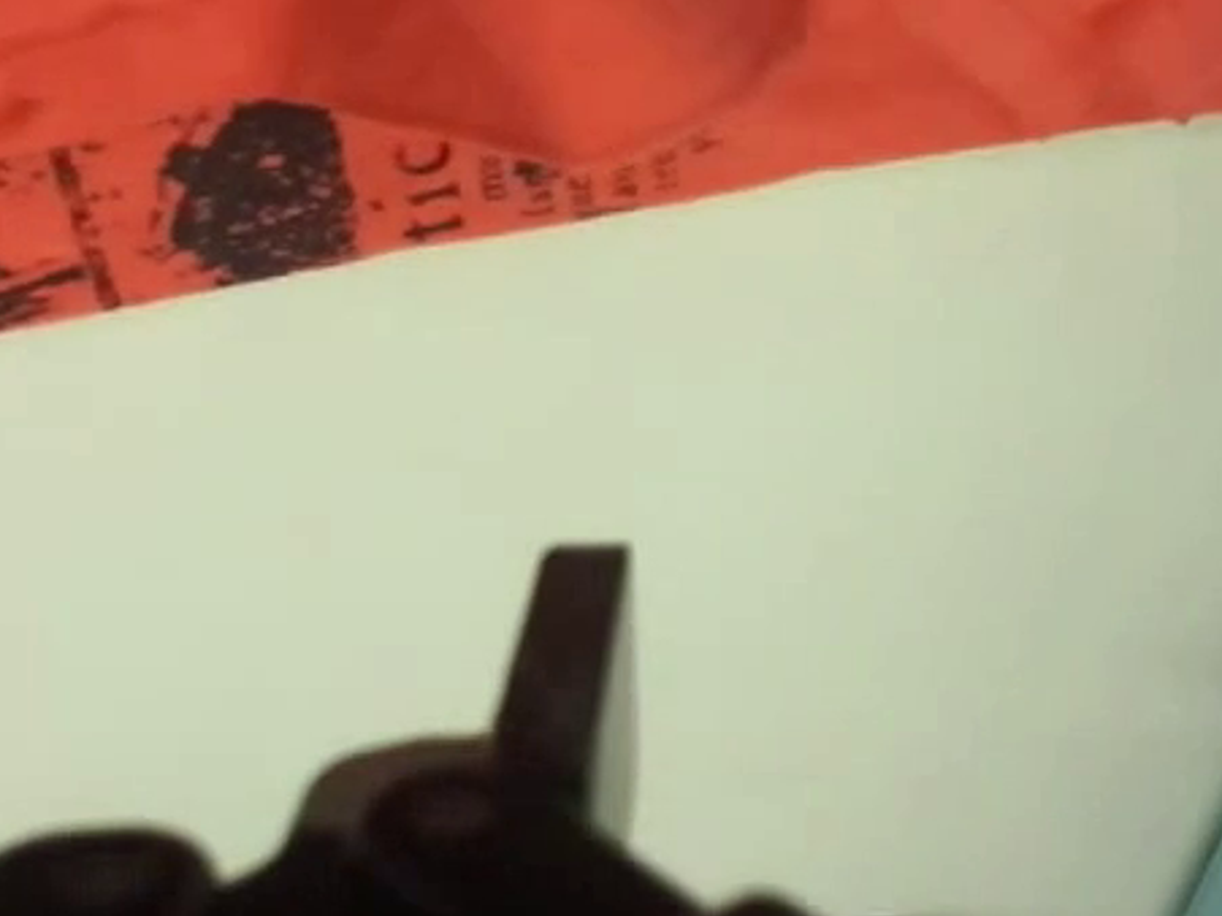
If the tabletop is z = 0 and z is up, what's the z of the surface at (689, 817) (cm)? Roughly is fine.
approx. 0 centimetres
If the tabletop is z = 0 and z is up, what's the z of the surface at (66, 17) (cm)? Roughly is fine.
approx. 2 centimetres
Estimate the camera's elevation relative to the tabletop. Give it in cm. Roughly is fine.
approx. 34 centimetres
